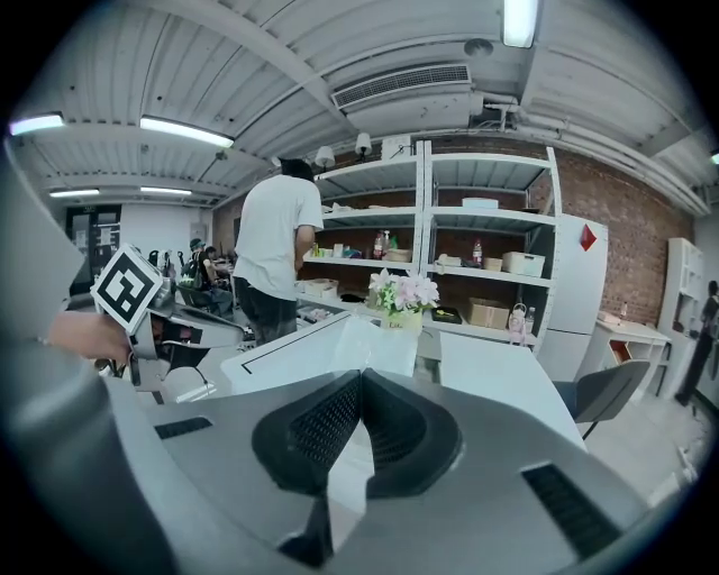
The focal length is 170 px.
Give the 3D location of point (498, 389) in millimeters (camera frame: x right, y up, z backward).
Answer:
(325, -241, -302)

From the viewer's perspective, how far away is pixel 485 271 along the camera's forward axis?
1.009 m

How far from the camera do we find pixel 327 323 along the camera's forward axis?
670mm

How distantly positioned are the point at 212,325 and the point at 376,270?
6.261 ft

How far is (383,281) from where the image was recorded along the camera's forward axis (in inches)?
17.35

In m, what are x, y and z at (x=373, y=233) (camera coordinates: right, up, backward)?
(0.152, 0.655, -1.977)

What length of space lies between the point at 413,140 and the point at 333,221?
54.36 inches

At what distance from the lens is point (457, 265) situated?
113.2cm

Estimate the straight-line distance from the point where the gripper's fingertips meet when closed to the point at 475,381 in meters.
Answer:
0.415

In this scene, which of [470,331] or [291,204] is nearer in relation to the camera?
[291,204]

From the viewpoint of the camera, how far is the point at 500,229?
52.02 inches

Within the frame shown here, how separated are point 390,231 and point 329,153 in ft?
3.544

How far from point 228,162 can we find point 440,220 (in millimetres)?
3920

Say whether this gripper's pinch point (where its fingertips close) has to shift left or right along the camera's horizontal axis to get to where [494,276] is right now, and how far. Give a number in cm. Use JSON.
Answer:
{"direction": "right", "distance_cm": 91.6}

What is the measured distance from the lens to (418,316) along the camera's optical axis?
46.2 cm

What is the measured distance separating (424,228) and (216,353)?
2346mm

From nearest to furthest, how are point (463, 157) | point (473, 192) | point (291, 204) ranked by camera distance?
point (291, 204)
point (463, 157)
point (473, 192)

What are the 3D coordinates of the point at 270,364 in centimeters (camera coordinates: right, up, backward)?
(-23.0, -19.5, -38.1)

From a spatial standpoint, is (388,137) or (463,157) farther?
(388,137)

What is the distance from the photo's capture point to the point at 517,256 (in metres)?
0.885

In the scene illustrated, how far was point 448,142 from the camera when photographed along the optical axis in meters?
1.443

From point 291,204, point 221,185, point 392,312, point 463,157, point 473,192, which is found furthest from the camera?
point 221,185

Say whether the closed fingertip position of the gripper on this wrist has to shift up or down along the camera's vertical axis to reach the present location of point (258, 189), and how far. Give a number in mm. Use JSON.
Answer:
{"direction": "up", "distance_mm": 581}

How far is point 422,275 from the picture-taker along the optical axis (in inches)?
47.64

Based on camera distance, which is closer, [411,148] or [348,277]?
[411,148]

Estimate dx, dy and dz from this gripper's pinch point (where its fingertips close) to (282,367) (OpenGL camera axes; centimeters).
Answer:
(-18.6, -14.5, -27.0)

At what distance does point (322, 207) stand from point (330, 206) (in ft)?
2.165
